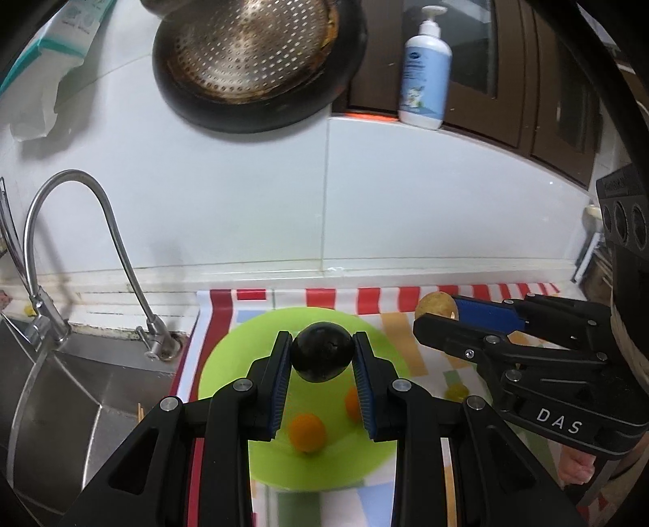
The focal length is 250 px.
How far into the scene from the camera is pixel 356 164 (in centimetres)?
26.2

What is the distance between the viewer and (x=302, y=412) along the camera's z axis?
21.6 centimetres

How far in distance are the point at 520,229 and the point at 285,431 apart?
47.1cm

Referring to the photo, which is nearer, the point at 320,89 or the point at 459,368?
the point at 320,89

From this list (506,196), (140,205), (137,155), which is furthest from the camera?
(506,196)

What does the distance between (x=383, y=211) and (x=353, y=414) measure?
0.235 metres

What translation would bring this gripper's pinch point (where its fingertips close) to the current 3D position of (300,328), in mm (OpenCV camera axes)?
(-26, 30, 164)

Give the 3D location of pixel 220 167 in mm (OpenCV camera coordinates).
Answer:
(-114, -121, 245)

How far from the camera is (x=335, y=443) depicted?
0.617 ft

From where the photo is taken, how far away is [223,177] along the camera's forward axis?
0.252 metres

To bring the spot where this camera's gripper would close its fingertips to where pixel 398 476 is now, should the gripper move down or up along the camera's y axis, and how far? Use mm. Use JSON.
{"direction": "down", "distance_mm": 20}

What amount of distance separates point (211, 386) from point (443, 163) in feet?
1.214

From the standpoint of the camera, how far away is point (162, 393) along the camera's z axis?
0.756ft

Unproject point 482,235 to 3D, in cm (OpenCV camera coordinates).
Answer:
(25.7, -6.4, 33.7)

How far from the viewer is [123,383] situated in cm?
22.8

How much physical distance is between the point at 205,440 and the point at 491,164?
401mm

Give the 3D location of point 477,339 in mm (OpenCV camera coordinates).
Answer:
(74, 31, 100)

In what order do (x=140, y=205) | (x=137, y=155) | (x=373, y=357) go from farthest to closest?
(x=140, y=205) → (x=137, y=155) → (x=373, y=357)

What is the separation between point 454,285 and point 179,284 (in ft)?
1.381

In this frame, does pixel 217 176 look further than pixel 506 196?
No

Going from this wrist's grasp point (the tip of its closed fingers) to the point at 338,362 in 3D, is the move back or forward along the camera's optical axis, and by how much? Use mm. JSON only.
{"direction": "back", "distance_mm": 24}

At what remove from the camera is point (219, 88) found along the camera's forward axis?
0.164 m

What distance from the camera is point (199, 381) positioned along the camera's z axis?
0.237 m

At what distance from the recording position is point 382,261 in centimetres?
34.5

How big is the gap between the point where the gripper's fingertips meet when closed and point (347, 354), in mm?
24

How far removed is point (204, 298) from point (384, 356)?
247mm

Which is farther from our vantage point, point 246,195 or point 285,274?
point 285,274
